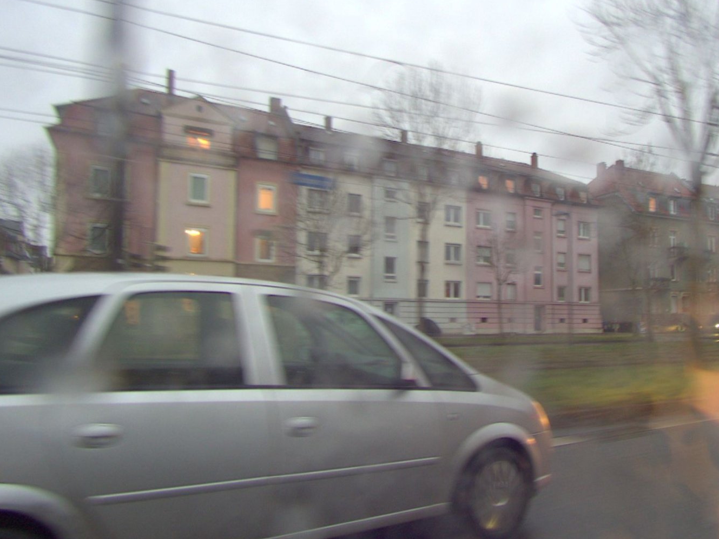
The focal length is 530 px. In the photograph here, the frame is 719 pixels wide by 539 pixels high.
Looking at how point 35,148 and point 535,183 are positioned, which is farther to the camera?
point 535,183

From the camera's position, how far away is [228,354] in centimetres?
280

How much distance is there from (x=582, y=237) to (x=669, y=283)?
1330 cm

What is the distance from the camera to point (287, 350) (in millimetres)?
2918

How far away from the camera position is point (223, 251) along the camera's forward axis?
36888mm

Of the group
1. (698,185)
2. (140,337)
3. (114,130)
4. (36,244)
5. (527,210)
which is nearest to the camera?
(140,337)

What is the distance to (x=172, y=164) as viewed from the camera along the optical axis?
119ft

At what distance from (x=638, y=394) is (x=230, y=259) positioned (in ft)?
106

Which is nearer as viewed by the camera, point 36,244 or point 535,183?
point 36,244

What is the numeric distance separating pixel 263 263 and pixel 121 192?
109 ft

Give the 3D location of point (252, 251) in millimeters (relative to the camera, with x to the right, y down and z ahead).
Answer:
(-7463, -1193, 38625)

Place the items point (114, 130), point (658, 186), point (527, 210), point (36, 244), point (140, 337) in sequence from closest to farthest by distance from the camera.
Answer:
1. point (140, 337)
2. point (114, 130)
3. point (658, 186)
4. point (36, 244)
5. point (527, 210)

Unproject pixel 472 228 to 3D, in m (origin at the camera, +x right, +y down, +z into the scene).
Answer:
(9.90, -3.46, 45.82)

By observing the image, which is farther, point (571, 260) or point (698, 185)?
point (571, 260)

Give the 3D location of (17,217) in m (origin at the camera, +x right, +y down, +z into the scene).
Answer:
(-15.19, -2.20, 25.46)

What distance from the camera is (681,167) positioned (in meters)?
9.69

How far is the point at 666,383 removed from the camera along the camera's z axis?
8.29 metres

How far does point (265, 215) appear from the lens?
129 feet

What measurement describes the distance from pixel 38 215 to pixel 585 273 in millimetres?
44190

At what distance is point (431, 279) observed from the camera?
44.0m

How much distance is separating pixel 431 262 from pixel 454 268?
2.30 metres

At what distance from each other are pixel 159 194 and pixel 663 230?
49.5m

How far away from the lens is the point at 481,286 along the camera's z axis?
45900mm
